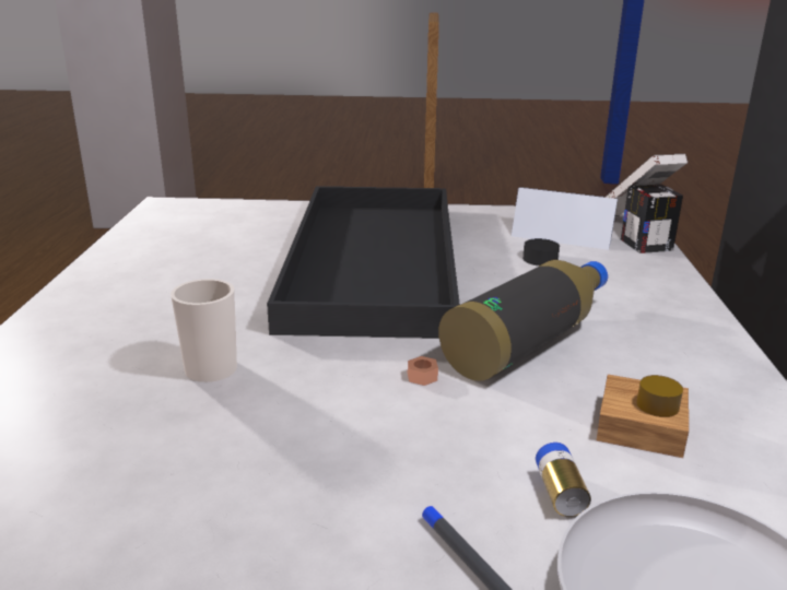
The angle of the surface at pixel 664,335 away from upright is 90 deg.
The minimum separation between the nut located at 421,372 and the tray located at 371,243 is 59 millimetres.
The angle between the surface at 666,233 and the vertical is 0 deg.
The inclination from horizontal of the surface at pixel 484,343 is 90 deg.
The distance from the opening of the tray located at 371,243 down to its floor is 29 millimetres.
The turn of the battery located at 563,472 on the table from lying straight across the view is 85 deg.
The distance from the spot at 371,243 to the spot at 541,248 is 215 millimetres.
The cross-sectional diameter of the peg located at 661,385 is 32 millimetres.
